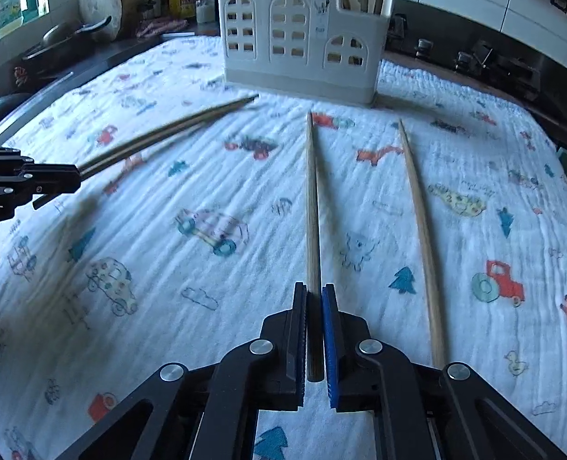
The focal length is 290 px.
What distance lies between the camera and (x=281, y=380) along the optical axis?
0.238 ft

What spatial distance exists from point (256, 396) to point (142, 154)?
0.228 m

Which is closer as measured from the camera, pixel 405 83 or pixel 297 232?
pixel 297 232

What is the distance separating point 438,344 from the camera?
12.3 cm

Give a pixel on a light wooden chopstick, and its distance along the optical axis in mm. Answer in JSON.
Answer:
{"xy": [312, 192], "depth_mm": 189}

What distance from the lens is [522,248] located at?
0.161 metres

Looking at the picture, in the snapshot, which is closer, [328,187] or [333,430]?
[333,430]

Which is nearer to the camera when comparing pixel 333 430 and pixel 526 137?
pixel 333 430

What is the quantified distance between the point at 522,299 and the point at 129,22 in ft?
3.700

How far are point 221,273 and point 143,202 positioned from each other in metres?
0.088

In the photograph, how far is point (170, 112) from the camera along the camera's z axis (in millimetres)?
278

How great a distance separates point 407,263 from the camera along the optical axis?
0.518ft

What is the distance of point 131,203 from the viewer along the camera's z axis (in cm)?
19.1

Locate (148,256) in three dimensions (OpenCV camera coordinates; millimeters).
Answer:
(-83, 16, 162)

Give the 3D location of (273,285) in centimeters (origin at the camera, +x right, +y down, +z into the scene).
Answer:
(-0.5, 2.9, 15.1)

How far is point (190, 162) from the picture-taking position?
218mm

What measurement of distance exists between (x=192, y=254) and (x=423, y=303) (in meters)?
0.134

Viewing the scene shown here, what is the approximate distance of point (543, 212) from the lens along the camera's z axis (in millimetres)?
186
